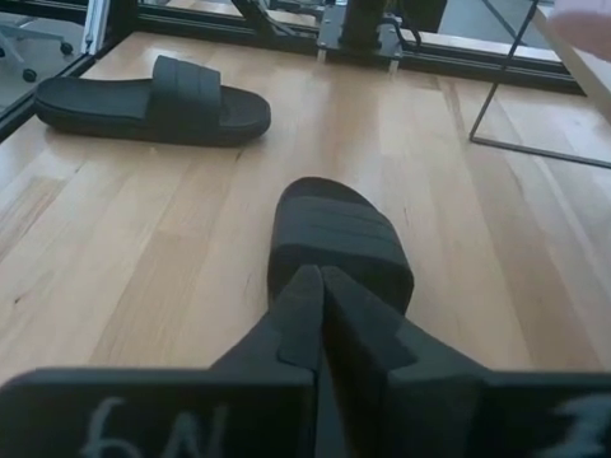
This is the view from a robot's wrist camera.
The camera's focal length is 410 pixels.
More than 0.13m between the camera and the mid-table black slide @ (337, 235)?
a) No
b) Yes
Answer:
b
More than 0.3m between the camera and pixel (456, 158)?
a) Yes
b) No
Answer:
a
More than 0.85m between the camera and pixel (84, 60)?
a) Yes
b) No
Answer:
b
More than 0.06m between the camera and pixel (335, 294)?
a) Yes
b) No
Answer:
a
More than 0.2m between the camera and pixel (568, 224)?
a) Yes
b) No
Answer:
a
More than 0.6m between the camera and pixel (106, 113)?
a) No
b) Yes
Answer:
a
